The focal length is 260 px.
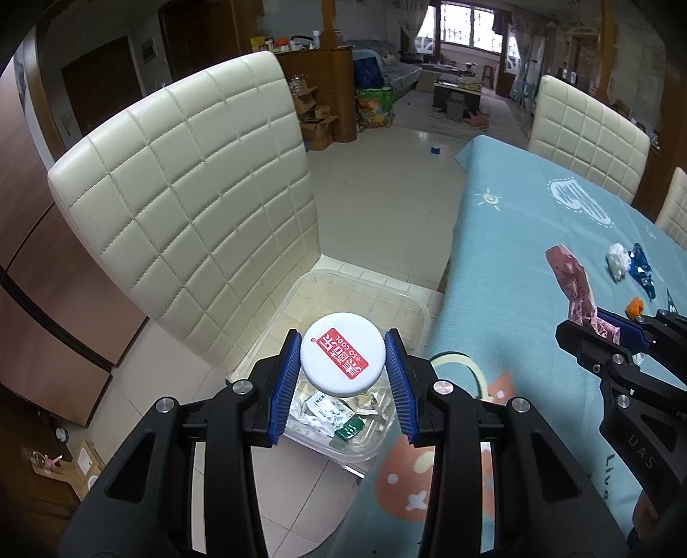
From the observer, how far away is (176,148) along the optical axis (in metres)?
0.26

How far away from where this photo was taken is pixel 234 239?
15.60 inches

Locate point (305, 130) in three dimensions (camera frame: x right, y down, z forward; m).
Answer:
(-0.303, -1.163, 1.878)

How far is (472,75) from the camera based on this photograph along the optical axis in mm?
2694

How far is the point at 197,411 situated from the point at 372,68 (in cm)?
281.7

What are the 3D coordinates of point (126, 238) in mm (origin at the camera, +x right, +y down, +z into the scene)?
(-248, -43, 225)

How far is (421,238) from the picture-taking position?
1.36 metres

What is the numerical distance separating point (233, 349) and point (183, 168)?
0.35 metres

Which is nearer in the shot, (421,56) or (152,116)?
(152,116)

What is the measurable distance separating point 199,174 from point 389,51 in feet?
17.25

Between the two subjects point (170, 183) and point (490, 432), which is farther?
point (170, 183)

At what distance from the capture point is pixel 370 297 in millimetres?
449

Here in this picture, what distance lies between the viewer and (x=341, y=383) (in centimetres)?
10.6

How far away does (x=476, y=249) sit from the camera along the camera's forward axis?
0.27 m

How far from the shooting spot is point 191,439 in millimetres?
60

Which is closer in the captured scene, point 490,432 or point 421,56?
point 490,432

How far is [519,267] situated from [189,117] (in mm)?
441
